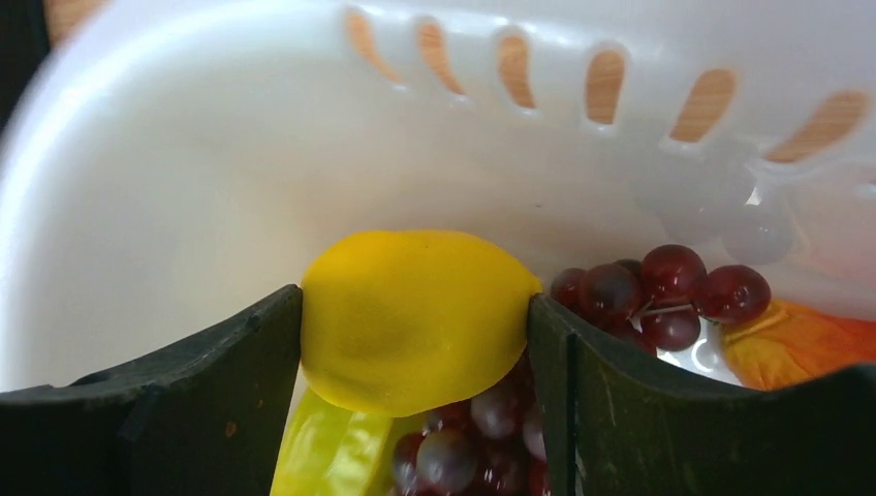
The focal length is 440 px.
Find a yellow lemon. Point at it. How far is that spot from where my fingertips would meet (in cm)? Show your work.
Where the fingertips would meet: pixel (415, 299), depth ~ 14.9 cm
Yellow lemon: pixel (413, 331), depth ~ 13.1 cm
Ahead = object depth - fingertip depth = 13.1 - 14.9 = -1.8 cm
Right of the fingertips ~ 0.0 cm
Down from the fingertips ~ 0.7 cm
Distance = sqrt(ahead**2 + right**2 + down**2) = sqrt((-1.8)**2 + 0.0**2 + 0.7**2) = 1.9 cm
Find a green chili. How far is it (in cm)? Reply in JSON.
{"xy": [332, 450], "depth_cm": 17.6}
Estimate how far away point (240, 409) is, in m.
0.098
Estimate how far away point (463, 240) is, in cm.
14.3
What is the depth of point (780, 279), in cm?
15.5
